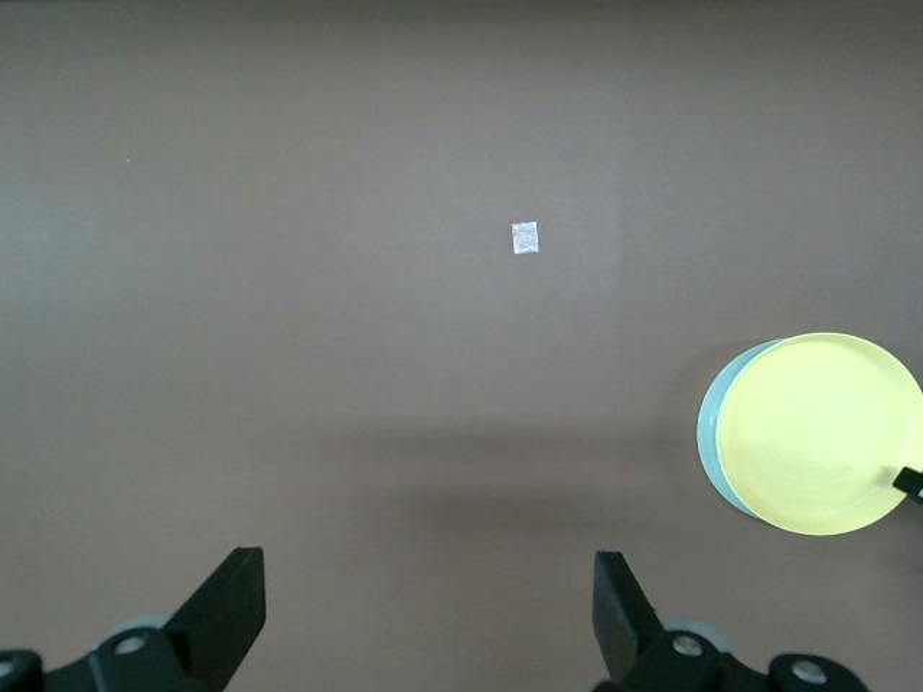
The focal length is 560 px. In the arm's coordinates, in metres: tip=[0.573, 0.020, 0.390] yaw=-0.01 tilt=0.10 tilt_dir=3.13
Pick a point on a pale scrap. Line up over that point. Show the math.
Pale scrap: at (525, 238)
Spot straight below the gripper: (496, 379)
Offset right in the picture ≈ 0.031 m
Offset up in the picture ≈ 0.136 m
Picture right, in the arm's axes = (cos(yaw), sin(yaw)) = (cos(-0.01), sin(-0.01)) = (1.000, -0.010)
Picture up, in the arm's axes = (-sin(yaw), cos(yaw)) = (0.010, 1.000)
Move = offset right × picture right + offset up × picture up = 0.031 × (1.000, -0.010) + 0.136 × (0.010, 1.000) = (0.032, 0.136) m
Goal = tip + move = (0.573, 0.020) + (0.032, 0.136) = (0.605, 0.156) m
Length of the move = √(0.032² + 0.136²) = 0.140 m
Lined up to begin with (within 0.02 m)? 0.140 ≥ 0.02, so no
